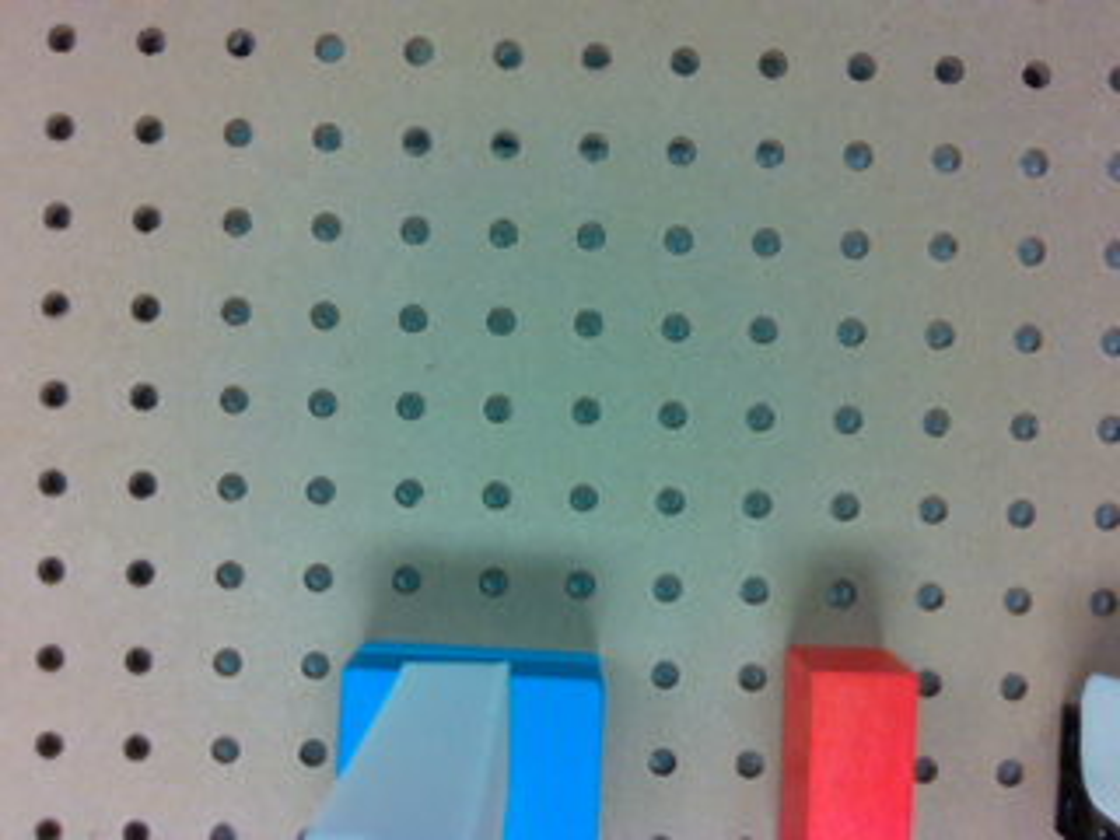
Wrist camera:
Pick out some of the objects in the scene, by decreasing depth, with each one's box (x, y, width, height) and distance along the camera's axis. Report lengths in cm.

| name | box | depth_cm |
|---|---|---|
| blue block | [336, 644, 270, 196] | 28.4 |
| red block | [780, 648, 137, 192] | 28.4 |

